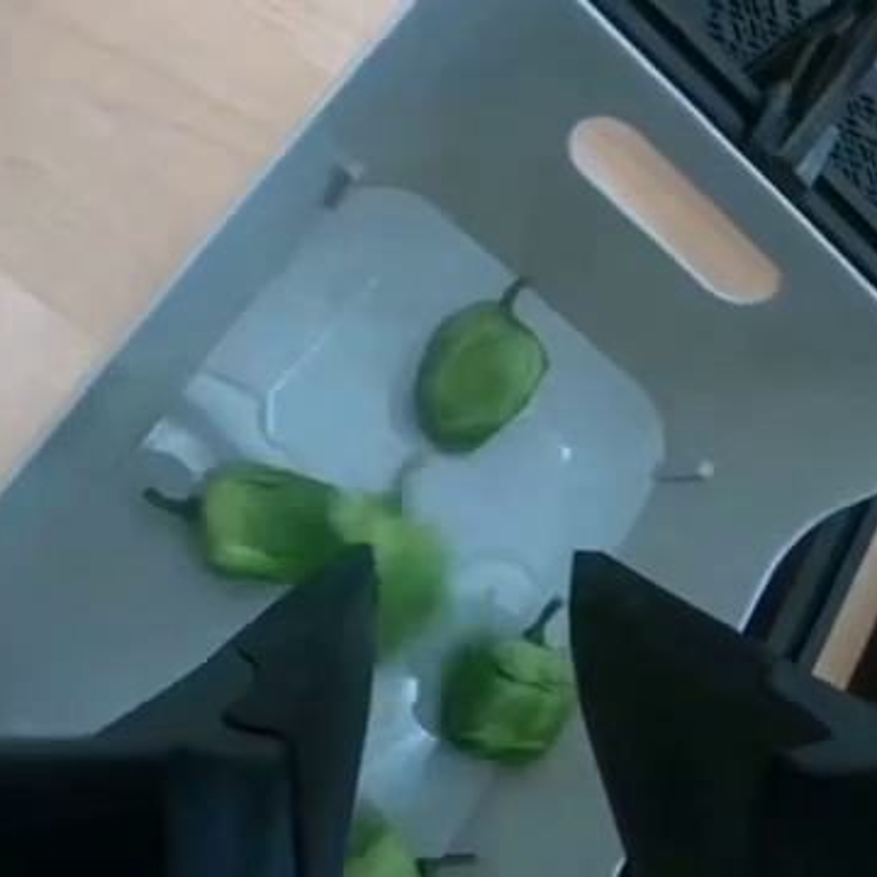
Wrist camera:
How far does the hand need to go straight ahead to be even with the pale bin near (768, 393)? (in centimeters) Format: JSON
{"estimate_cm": 8.7}

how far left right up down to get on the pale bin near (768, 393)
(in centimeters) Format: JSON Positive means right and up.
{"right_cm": 7.7, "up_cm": 0.1}

